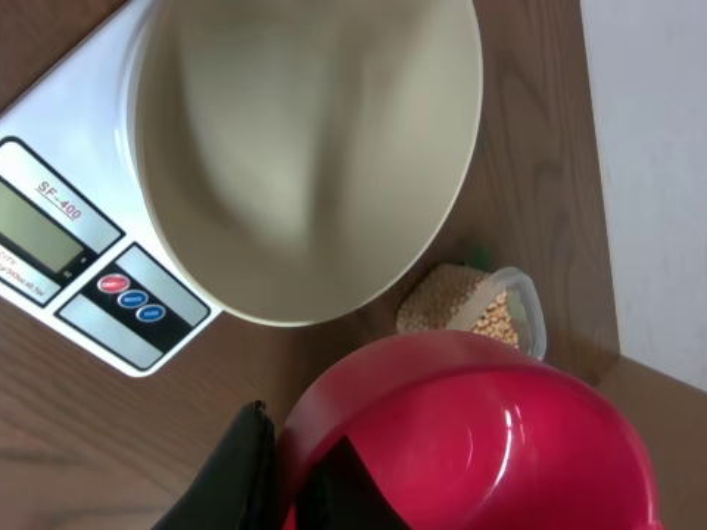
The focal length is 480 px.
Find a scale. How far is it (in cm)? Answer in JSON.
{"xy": [27, 212], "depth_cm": 21.4}
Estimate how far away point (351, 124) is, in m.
0.27
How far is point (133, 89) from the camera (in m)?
0.14
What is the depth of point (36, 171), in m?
0.21
